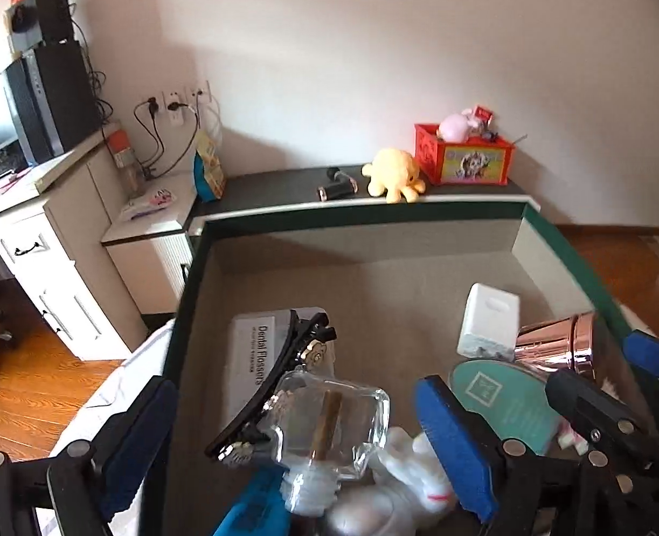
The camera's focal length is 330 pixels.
Relative to the camera, is the black hair clip seen at <270, 385> farther off than the yellow plush toy seen at <394, 174>? Answer: No.
If you stretched a string from the black hair clip seen at <270, 385> straight to the yellow plush toy seen at <394, 174>, how long would it be (inches)? Answer: 36.4 inches.
Does the red crate seen at <462, 153> lie farther from the camera than the shallow green-rimmed box seen at <356, 213>? Answer: Yes.
When you look at this picture and think about how far things are from the camera, which would you say is nearer, pixel <362, 129> or the shiny rose-gold cone seen at <556, 345>? Answer: The shiny rose-gold cone seen at <556, 345>.
What distance separates pixel <310, 246> from the camera (inches)? Answer: 10.3 inches.
What's the camera depth reading for pixel <117, 277> (inches)? Answer: 37.4 inches.
Looking at this photo, what's the depth of pixel <258, 255> (inches)? Answer: 10.1 inches.
